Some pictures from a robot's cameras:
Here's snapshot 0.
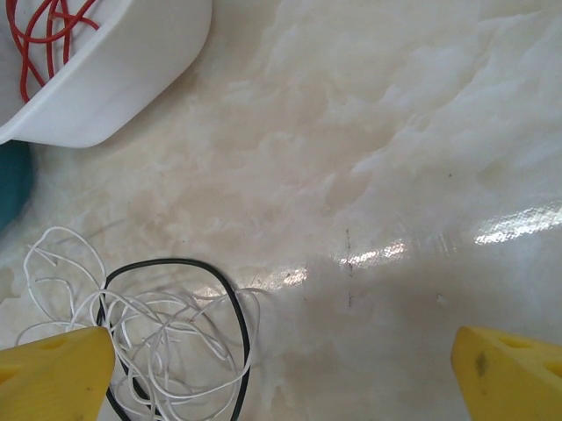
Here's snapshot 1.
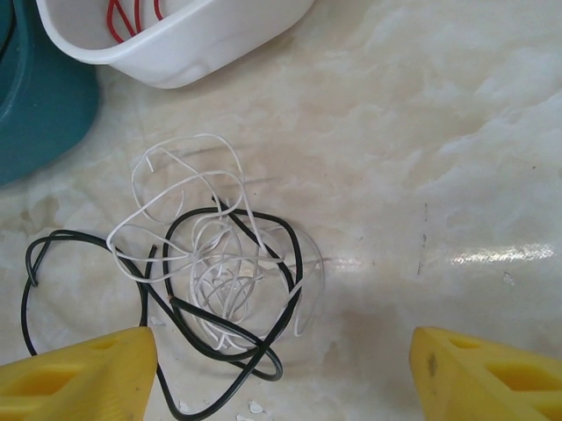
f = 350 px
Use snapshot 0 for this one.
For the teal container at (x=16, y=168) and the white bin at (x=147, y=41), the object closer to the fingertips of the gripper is the white bin.
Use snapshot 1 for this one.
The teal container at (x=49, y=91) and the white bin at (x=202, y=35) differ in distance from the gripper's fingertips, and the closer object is the white bin.
